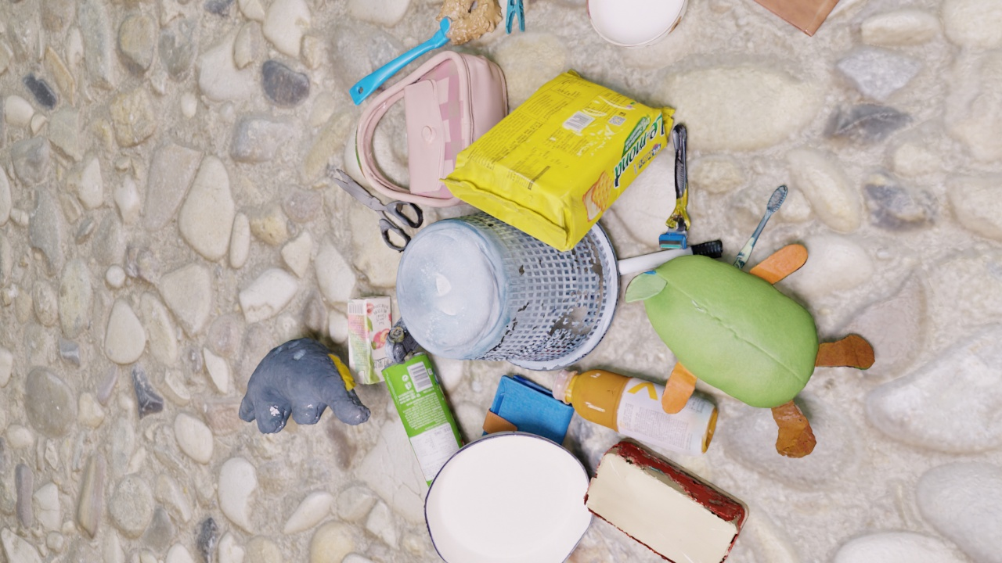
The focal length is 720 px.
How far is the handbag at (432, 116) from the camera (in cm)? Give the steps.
Edge pixels: (443, 50), (443, 206)
Physical span ≈ 20.8 cm
Apparent span = 206 − 50 = 156 px
Depth = focal length × physical span ÷ apparent span = 720 × 20.8 ÷ 156 = 96.0 cm
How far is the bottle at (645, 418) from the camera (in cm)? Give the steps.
Edge pixels: (553, 384), (714, 431)
Physical span ≈ 19.6 cm
Apparent span = √((714 − 553)² + (431 − 384)²) = 168 px
Depth = focal length × physical span ÷ apparent span = 720 × 19.6 ÷ 168 = 84.0 cm
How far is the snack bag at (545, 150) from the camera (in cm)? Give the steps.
Edge pixels: (443, 181), (673, 110)
Physical span ≈ 26.4 cm
Apparent span = √((673 − 443)² + (181 − 110)²) = 241 px
Depth = focal length × physical span ÷ apparent span = 720 × 26.4 ÷ 241 = 78.9 cm
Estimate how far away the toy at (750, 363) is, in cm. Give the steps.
Edge pixels: (625, 294), (874, 362)
Physical span ≈ 27.2 cm
Apparent span = √((874 − 625)² + (362 − 294)²) = 258 px
Depth = focal length × physical span ÷ apparent span = 720 × 27.2 ÷ 258 = 75.9 cm
